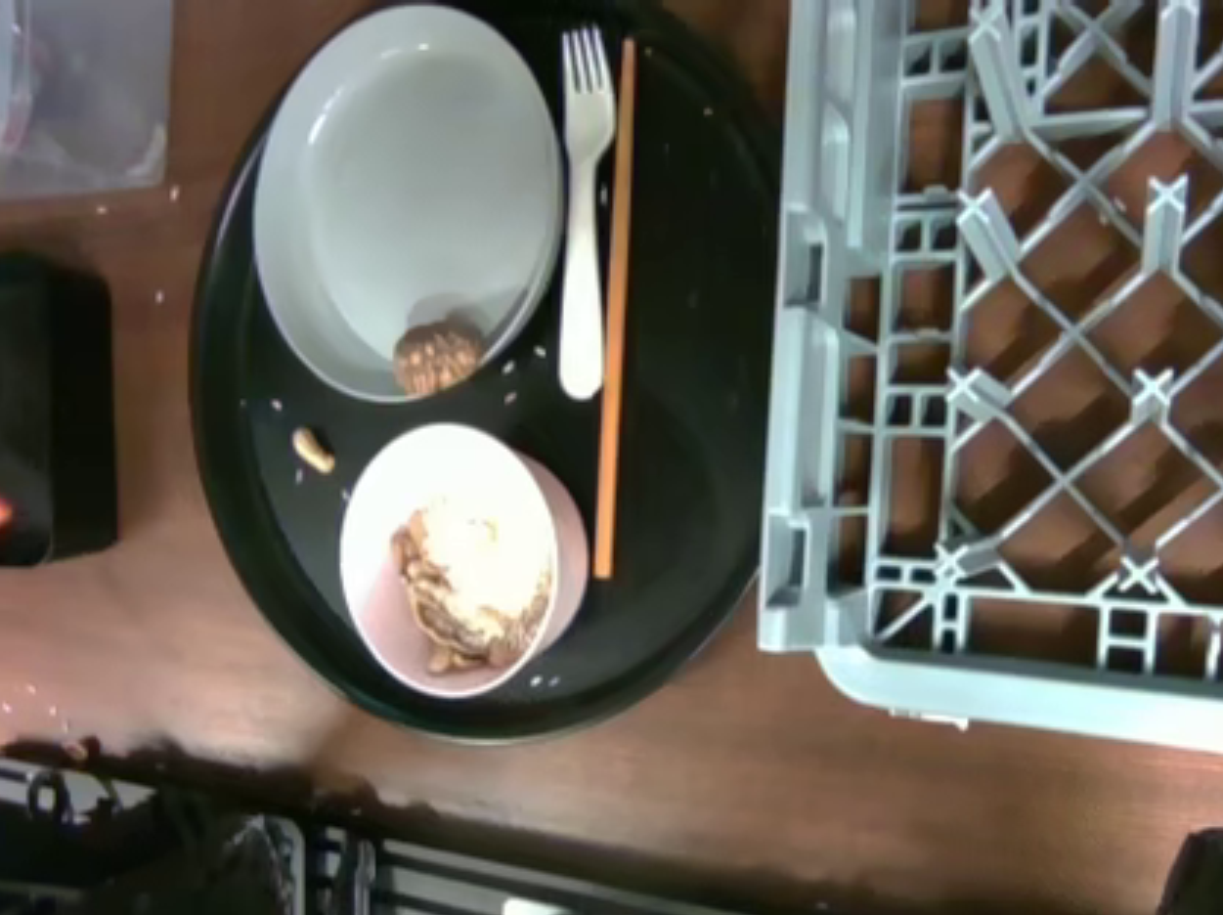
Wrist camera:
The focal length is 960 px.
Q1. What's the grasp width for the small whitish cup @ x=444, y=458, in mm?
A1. I'd estimate 119mm.

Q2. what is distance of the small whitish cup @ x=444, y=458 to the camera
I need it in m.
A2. Its depth is about 0.440m.

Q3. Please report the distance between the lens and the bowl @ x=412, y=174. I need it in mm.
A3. 477mm.

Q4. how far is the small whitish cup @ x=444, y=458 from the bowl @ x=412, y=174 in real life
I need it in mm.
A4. 153mm or so.

